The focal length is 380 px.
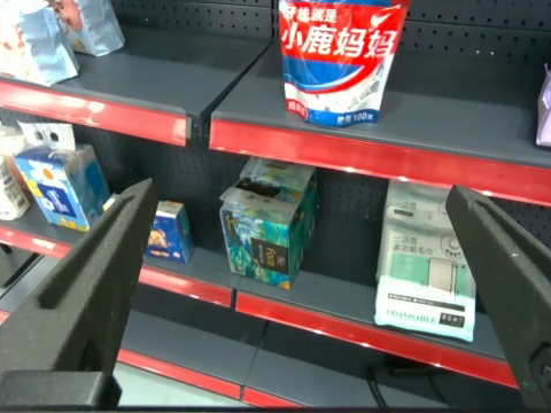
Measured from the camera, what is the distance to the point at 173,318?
1.019m

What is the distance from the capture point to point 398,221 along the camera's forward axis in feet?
2.348

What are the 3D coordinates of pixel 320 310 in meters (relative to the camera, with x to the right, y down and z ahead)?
(0.082, 0.193, 0.687)

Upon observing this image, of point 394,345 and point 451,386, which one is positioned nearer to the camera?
point 394,345

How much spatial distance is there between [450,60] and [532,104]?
15.3 cm

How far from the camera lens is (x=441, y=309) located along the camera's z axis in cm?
65.2

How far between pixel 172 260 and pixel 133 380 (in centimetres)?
47.5

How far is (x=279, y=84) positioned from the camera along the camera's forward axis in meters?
0.549

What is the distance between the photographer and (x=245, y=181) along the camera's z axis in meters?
0.673

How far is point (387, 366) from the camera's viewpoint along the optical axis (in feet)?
3.061

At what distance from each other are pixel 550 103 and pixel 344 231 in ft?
1.567

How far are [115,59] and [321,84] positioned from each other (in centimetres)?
36.5

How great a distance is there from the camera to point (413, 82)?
21.64 inches

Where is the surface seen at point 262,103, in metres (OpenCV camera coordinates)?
(-0.018, -0.136, 0.501)

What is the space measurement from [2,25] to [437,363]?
83.4 centimetres

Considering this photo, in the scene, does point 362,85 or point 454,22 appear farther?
point 454,22

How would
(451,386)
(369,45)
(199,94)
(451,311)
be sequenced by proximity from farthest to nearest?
(451,386) > (451,311) > (199,94) > (369,45)

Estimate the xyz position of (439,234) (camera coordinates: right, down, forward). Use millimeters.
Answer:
(304, 54, 698)

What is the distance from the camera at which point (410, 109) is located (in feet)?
1.609

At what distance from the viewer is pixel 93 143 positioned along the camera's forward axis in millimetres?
879

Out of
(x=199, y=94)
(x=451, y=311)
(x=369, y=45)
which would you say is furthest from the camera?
(x=451, y=311)

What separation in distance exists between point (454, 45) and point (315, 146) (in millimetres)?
330
